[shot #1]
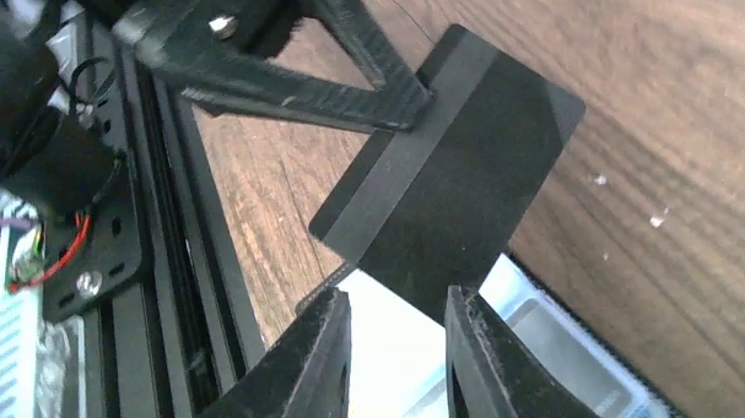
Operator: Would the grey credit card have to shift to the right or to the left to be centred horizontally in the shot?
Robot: left
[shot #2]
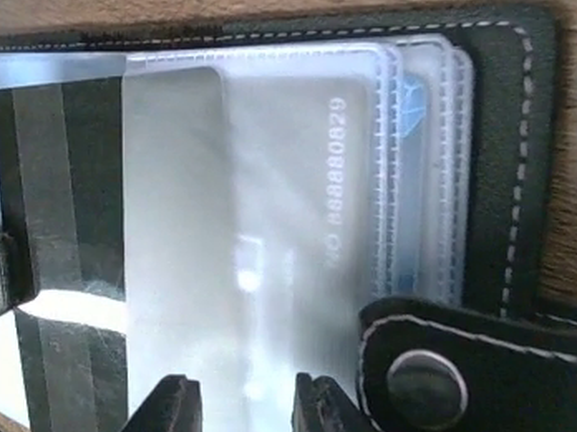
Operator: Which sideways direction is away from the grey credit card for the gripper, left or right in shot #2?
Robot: right
